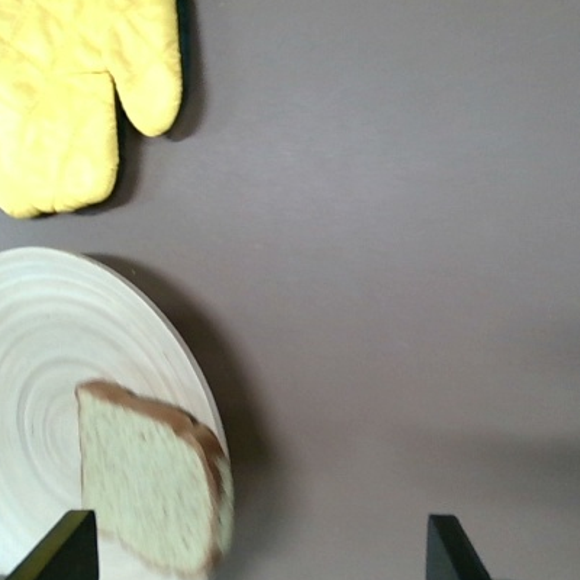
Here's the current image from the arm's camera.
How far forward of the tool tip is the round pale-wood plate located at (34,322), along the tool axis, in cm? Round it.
Approximately 25cm.
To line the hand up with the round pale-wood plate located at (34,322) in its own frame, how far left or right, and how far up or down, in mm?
The gripper should go 183mm to the left and 31mm up.
